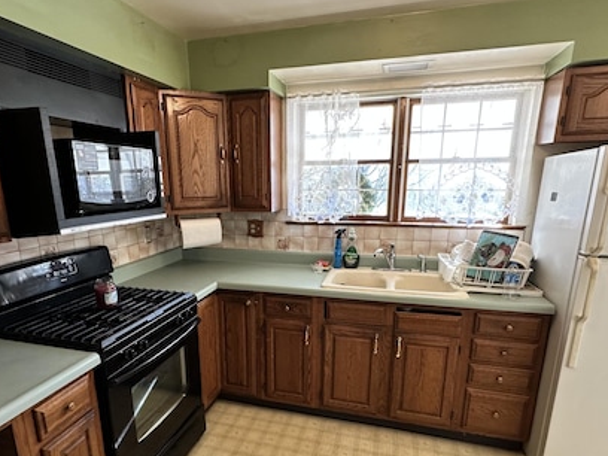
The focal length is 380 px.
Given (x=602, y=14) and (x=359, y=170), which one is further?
(x=359, y=170)

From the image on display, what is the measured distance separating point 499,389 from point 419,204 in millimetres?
1249

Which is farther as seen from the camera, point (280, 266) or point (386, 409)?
point (280, 266)

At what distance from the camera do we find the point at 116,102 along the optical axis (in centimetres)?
205

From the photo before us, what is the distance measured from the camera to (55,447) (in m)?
1.15

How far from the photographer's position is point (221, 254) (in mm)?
2946

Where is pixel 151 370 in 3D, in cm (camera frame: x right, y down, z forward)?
(-69, 65, 161)

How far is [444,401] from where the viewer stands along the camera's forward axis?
2180mm

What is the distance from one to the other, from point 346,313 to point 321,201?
90 centimetres

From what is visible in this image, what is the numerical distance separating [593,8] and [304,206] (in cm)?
180

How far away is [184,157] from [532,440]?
2563 mm

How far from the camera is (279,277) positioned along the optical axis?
8.12ft

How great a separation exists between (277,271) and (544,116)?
184 centimetres

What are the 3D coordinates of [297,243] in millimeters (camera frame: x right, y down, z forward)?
(-65, 140, 2873)

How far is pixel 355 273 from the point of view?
262cm

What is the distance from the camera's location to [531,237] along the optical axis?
98.7 inches

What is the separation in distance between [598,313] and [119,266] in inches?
99.5

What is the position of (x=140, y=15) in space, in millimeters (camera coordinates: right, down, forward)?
(-899, -1127, 2179)

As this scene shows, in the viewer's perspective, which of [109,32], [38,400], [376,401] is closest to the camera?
[38,400]

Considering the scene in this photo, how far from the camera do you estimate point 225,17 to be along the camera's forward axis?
231cm

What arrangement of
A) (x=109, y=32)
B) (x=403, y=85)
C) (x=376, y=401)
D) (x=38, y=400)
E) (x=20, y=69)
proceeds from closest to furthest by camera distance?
(x=38, y=400)
(x=20, y=69)
(x=109, y=32)
(x=376, y=401)
(x=403, y=85)

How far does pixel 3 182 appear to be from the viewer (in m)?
1.38
